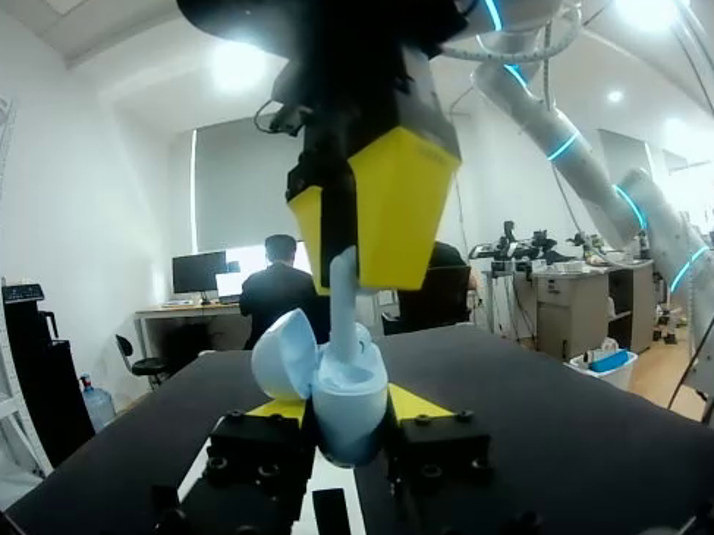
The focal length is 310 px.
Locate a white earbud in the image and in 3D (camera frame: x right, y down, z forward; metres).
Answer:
(342, 296), at (-0.004, 0.008, 0.086)

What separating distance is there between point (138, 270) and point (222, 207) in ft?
3.207

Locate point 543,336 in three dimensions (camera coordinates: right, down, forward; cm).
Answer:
(119.2, 43.5, 168.0)

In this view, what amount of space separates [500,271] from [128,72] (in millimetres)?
3191

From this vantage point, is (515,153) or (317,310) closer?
(317,310)

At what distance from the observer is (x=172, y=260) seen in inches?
93.04

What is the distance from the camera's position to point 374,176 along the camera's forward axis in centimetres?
7.3

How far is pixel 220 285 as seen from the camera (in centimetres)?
222.9

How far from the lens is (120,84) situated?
4.922 feet

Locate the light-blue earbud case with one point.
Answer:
(345, 384)

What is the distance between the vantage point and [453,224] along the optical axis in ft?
9.530

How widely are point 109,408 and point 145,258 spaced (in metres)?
1.409

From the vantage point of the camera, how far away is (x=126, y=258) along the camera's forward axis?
1.921m

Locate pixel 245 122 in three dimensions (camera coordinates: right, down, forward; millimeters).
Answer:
(-1090, -1439, 2668)

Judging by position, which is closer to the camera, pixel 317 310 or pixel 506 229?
pixel 317 310

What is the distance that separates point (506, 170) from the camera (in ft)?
9.339

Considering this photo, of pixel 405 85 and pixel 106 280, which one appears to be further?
pixel 106 280

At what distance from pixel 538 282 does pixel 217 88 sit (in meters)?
2.795

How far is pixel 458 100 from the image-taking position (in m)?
2.592
